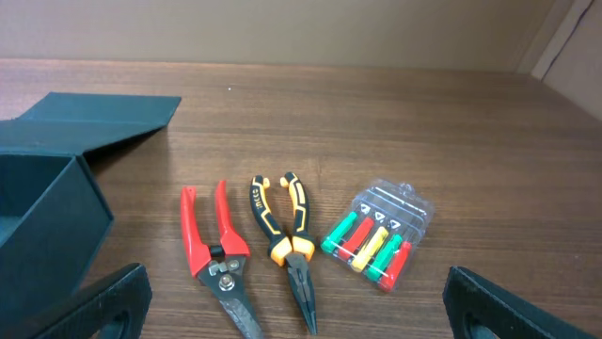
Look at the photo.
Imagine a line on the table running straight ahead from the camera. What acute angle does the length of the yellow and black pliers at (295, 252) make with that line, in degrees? 22
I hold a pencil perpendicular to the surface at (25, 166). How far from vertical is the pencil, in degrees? 88
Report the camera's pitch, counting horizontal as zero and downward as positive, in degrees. 42
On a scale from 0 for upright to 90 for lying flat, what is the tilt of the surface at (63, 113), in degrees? 89
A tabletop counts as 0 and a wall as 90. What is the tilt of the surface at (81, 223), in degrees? 90
